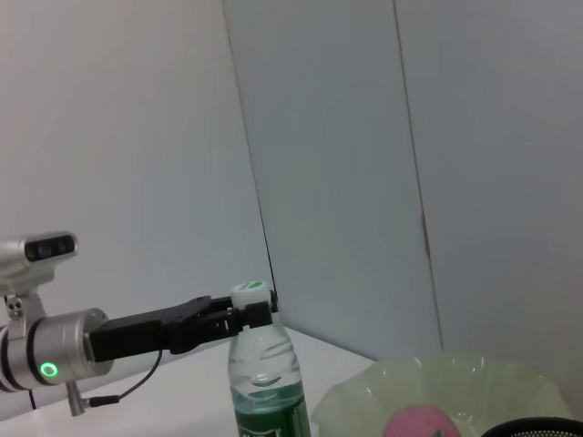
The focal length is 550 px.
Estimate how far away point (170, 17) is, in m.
0.853
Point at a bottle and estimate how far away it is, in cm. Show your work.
Position in the image: (265, 392)
Opposite edges: (228, 367), (296, 356)
Apparent size = √((296 − 228)² + (367 − 356)²) = 69 px
Real size ≈ 5.7 cm
Depth = focal length × real size / apparent size = 550 × 5.7 / 69 = 45.4 cm
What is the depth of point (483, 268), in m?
0.544
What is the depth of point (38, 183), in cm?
76.0
